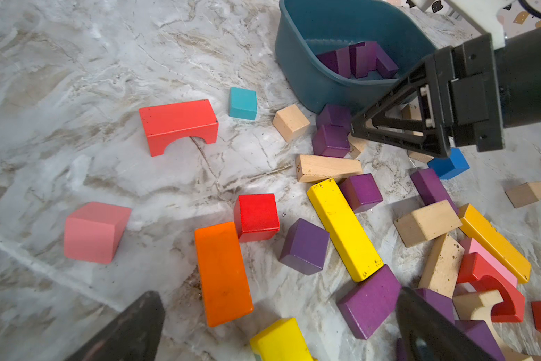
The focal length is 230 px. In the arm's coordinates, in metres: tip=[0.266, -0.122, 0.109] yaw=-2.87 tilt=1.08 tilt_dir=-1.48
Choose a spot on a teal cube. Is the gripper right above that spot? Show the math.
Teal cube: pixel (243, 103)
Going straight down, the gripper lands at: (248, 309)
Error right in the image: about -0.018 m
Error up in the image: about 0.175 m
Image right, in the arm's axes = (cos(yaw), sin(yaw)) = (cos(-2.87), sin(-2.87)) = (-0.963, -0.268)
Image up, in the arm's axes = (-sin(yaw), cos(yaw)) = (0.268, -0.963)
Move = error right * image right + error up * image up = -0.018 * (-0.963, -0.268) + 0.175 * (0.268, -0.963) = (0.064, -0.164) m
Target = tip + move = (0.266, -0.122) + (0.064, -0.164) = (0.330, -0.286) m
Distance to move = sqrt(0.064^2 + (-0.164)^2) = 0.176 m
Lined up (within 0.02 m)? 0.176 >= 0.02, so no
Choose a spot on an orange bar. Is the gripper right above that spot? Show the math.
Orange bar: pixel (223, 273)
Going straight down, the gripper lands at: (248, 309)
Error right in the image: about -0.018 m
Error up in the image: about 0.020 m
Image right, in the arm's axes = (cos(yaw), sin(yaw)) = (cos(-2.87), sin(-2.87)) = (-0.963, -0.268)
Image up, in the arm's axes = (-sin(yaw), cos(yaw)) = (0.268, -0.963)
Move = error right * image right + error up * image up = -0.018 * (-0.963, -0.268) + 0.020 * (0.268, -0.963) = (0.023, -0.014) m
Target = tip + move = (0.266, -0.122) + (0.023, -0.014) = (0.289, -0.136) m
Distance to move = sqrt(0.023^2 + (-0.014)^2) = 0.027 m
Lined up (within 0.02 m)? 0.027 >= 0.02, so no
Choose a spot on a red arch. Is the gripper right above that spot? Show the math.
Red arch: pixel (177, 125)
Going straight down, the gripper lands at: (248, 309)
Error right in the image: about -0.070 m
Error up in the image: about 0.122 m
Image right, in the arm's axes = (cos(yaw), sin(yaw)) = (cos(-2.87), sin(-2.87)) = (-0.963, -0.268)
Image up, in the arm's axes = (-sin(yaw), cos(yaw)) = (0.268, -0.963)
Move = error right * image right + error up * image up = -0.070 * (-0.963, -0.268) + 0.122 * (0.268, -0.963) = (0.100, -0.099) m
Target = tip + move = (0.266, -0.122) + (0.100, -0.099) = (0.366, -0.221) m
Distance to move = sqrt(0.100^2 + (-0.099)^2) = 0.141 m
Lined up (within 0.02 m)? 0.141 >= 0.02, so no
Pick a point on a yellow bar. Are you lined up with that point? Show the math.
Yellow bar: pixel (343, 230)
Going straight down, the gripper lands at: (248, 309)
Error right in the image: about 0.086 m
Error up in the image: about 0.061 m
Image right, in the arm's axes = (cos(yaw), sin(yaw)) = (cos(-2.87), sin(-2.87)) = (-0.963, -0.268)
Image up, in the arm's axes = (-sin(yaw), cos(yaw)) = (0.268, -0.963)
Move = error right * image right + error up * image up = 0.086 * (-0.963, -0.268) + 0.061 * (0.268, -0.963) = (-0.066, -0.082) m
Target = tip + move = (0.266, -0.122) + (-0.066, -0.082) = (0.200, -0.204) m
Distance to move = sqrt((-0.066)^2 + (-0.082)^2) = 0.105 m
Lined up (within 0.02 m)? 0.105 >= 0.02, so no
